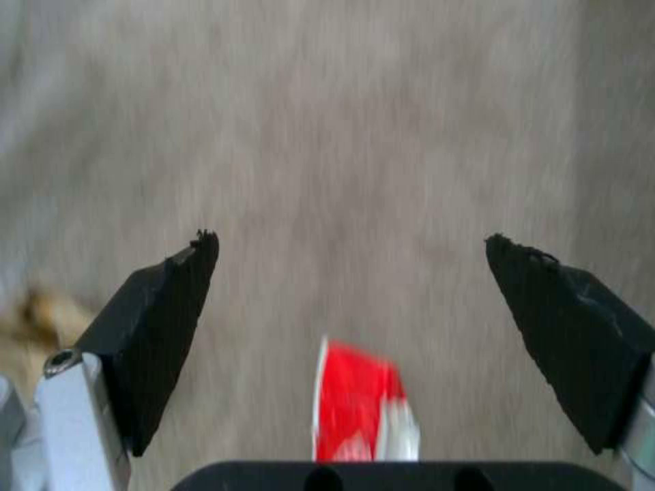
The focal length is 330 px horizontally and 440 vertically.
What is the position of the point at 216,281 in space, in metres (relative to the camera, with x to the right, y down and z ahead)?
(-0.126, 0.030, 0.373)

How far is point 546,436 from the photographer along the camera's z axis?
27.8 cm

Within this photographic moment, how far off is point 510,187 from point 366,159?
0.163 meters

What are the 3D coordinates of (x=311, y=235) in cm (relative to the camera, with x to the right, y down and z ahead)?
(-2.0, -0.9, 37.8)

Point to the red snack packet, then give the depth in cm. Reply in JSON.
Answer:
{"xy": [361, 403], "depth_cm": 28.0}

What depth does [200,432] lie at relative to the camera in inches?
12.52

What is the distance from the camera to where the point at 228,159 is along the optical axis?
0.434 metres

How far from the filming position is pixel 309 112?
0.444 meters

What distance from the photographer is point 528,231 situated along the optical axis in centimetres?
34.4

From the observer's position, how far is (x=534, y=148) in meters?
0.378

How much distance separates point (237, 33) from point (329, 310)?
0.385 metres

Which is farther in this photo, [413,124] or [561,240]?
[413,124]

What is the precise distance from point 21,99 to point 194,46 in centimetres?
29.6

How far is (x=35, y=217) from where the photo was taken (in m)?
0.447

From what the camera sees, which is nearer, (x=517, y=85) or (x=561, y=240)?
(x=561, y=240)

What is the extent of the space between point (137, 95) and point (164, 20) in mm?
134

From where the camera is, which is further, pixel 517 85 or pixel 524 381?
pixel 517 85

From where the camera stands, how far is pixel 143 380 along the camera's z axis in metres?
0.074
